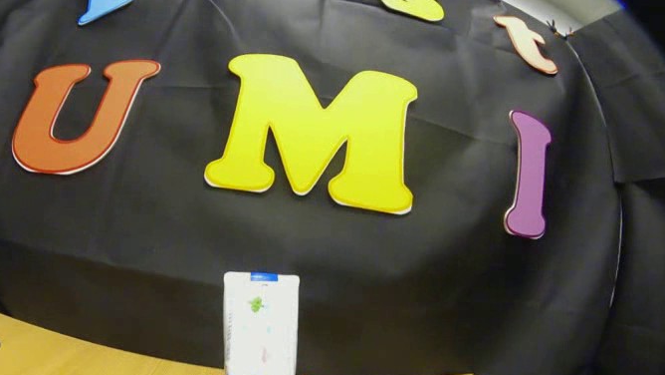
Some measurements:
Q: Estimate the distance from the camera to the surface at (91,288). Give it in inches.
A: About 14.8 inches.
Q: Estimate the distance from the camera to the surface at (394,157). Give it in inches.
A: About 21.5 inches.
Q: Estimate the distance from the camera to the surface at (473,337). Give it in inches.
A: About 21.7 inches.
Q: Estimate the distance from the camera to the surface at (267,263). Give it in inches.
A: About 17.9 inches.
Q: Estimate the distance from the camera to the surface at (58,150). Give it in inches.
A: About 16.2 inches.
Q: Estimate the distance from the camera to the surface at (403,343). Give it in inches.
A: About 19.8 inches.
